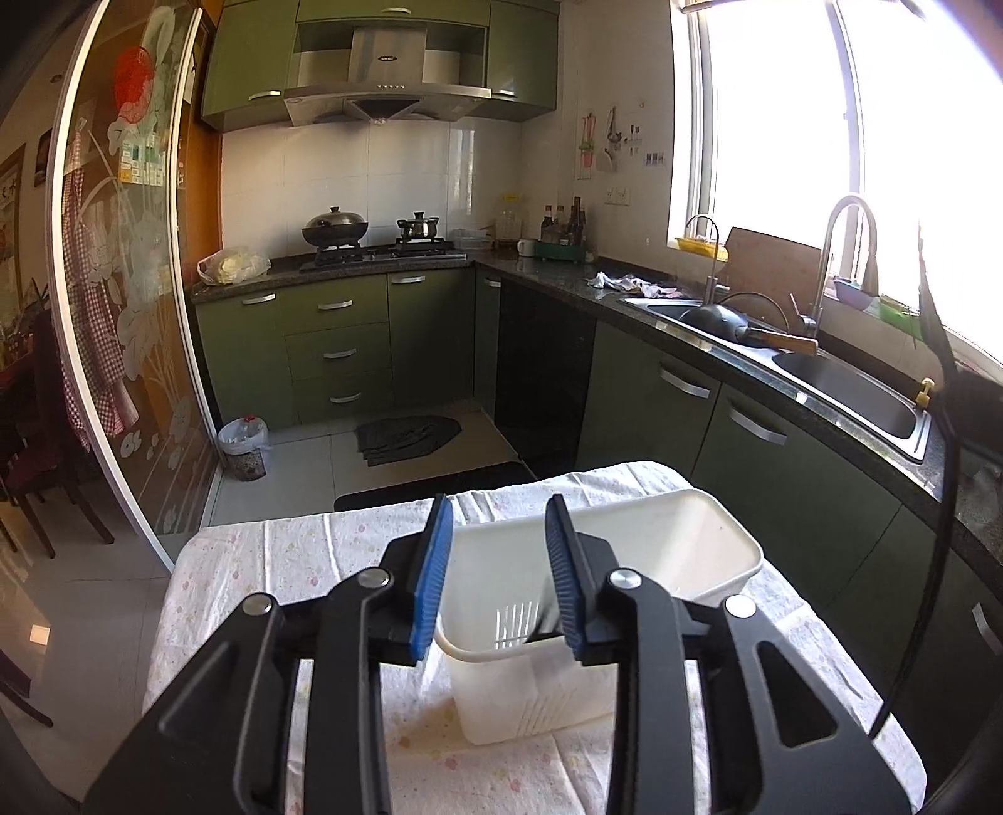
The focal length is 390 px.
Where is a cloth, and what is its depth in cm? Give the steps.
Position in the image: (412, 437)
Edges: (358, 446), (460, 426)
Span in pixels = sqrt((460 - 358)**2 + (446 - 426)**2) = 104 px
Real span ~ 50.7 cm
Distance from the camera = focal length * real span / span in pixels = 390 * 50.7 / 104 = 190.1 cm
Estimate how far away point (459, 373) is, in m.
1.905
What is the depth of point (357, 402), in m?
1.758
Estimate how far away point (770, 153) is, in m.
0.877
